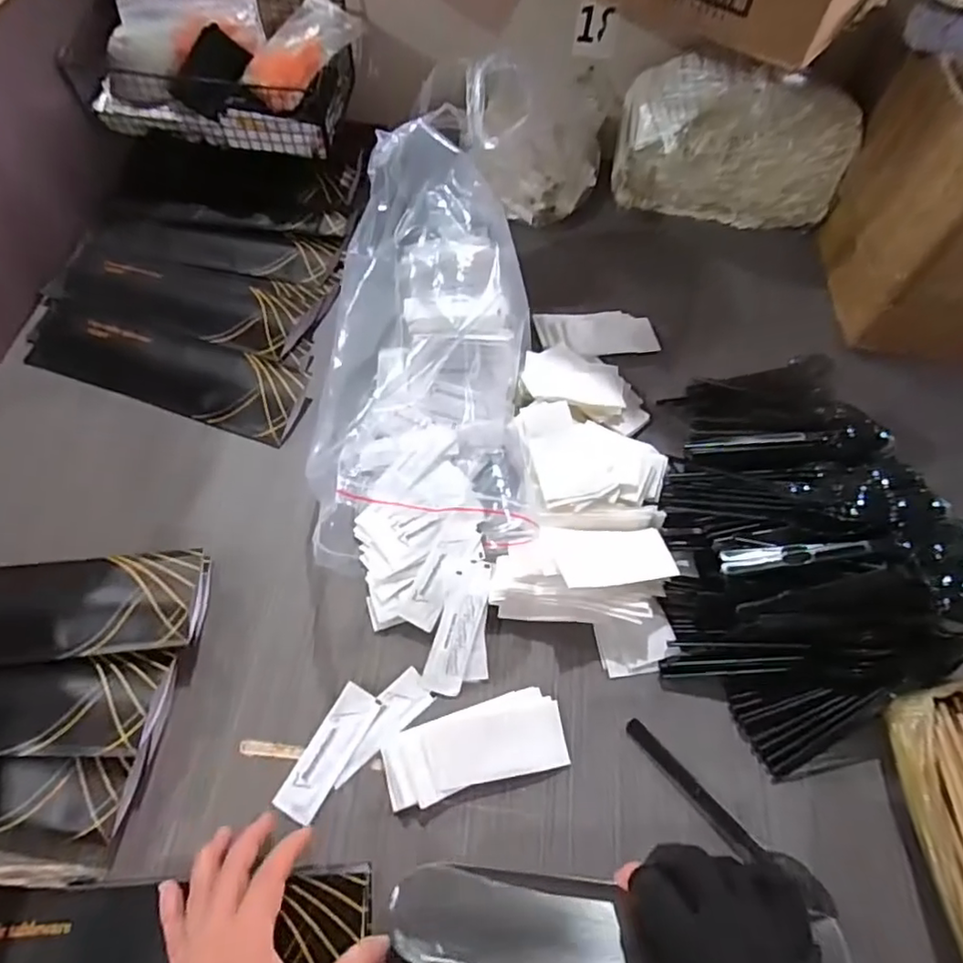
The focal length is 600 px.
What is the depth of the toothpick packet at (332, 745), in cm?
43.2
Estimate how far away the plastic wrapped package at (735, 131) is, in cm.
70.5
